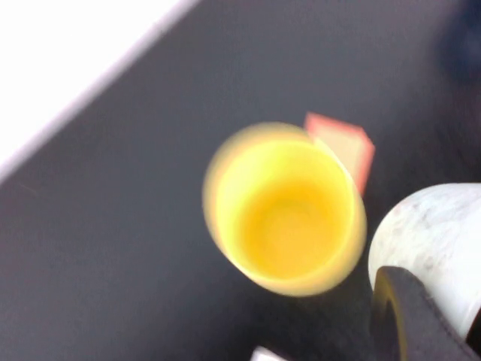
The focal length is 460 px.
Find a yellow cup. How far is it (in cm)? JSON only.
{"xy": [284, 213], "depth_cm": 31.6}
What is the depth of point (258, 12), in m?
0.399
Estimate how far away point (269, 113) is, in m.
0.368
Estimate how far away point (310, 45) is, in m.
0.381
